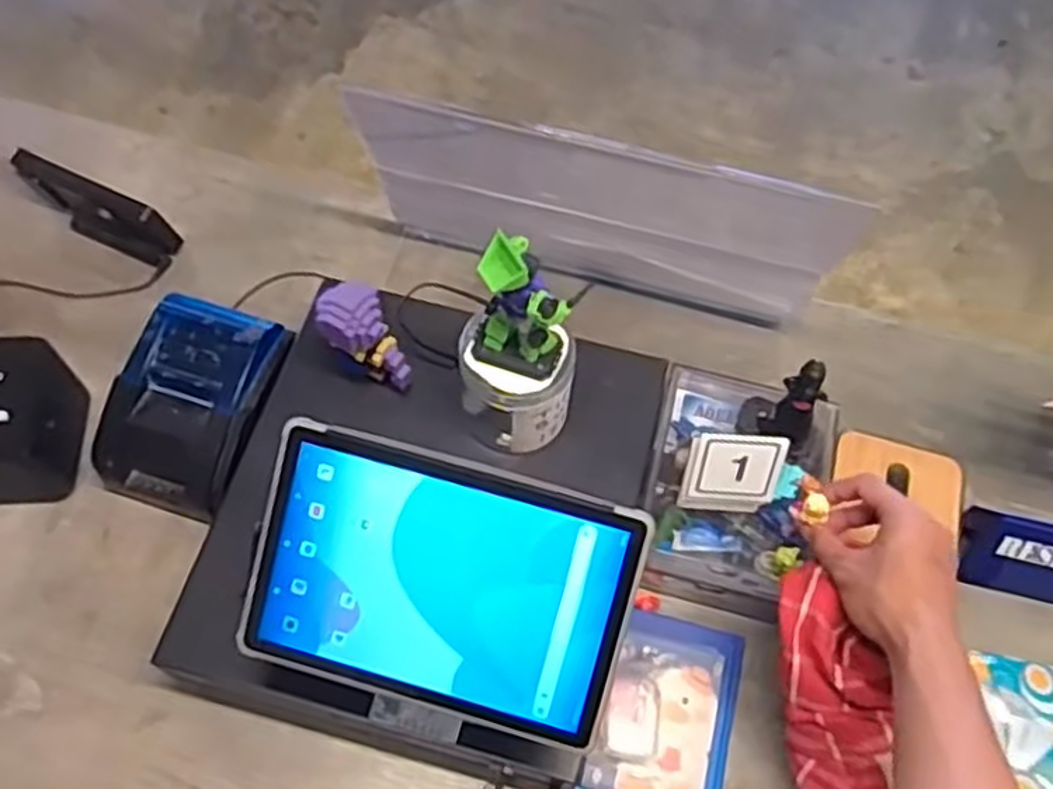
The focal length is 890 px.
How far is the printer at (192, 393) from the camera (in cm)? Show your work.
Opposite edges: (227, 307), (142, 502)
Real span ≈ 19.3 cm
Apparent span = √((227 - 142)² + (502 - 307)²) = 213 px
Depth = focal length · real span / apparent span = 890 · 19.3 / 213 = 80.6 cm
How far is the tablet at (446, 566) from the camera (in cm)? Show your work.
Opposite edges: (261, 531), (623, 637)
Real span ≈ 24.2 cm
Apparent span = √((623 - 261)² + (637 - 531)²) = 377 px
Depth = focal length · real span / apparent span = 890 · 24.2 / 377 = 57.1 cm
